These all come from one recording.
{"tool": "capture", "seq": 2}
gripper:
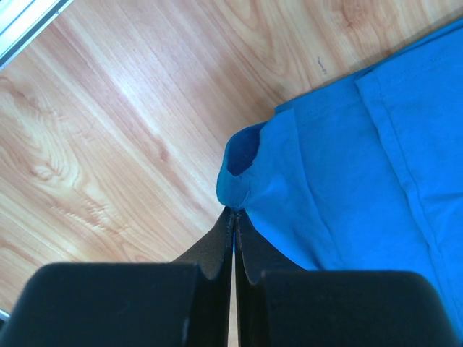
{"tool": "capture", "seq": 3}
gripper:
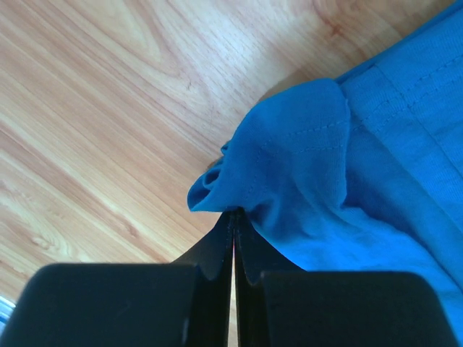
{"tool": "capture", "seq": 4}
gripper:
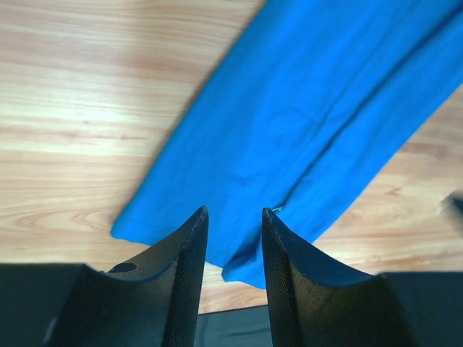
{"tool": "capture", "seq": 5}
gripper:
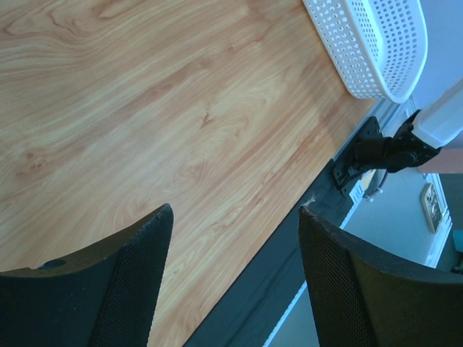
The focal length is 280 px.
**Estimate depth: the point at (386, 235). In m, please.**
0.661 metres

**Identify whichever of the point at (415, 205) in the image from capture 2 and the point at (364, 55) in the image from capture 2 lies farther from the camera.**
the point at (415, 205) in the image from capture 2

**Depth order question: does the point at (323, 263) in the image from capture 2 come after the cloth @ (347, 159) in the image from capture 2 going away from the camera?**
yes

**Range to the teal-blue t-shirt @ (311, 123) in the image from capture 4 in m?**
0.270 metres

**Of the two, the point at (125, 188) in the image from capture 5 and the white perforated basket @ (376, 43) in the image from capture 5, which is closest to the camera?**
the point at (125, 188) in the image from capture 5

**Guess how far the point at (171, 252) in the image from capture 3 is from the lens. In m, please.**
0.192 metres

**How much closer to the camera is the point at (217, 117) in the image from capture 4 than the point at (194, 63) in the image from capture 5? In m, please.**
0.118 metres

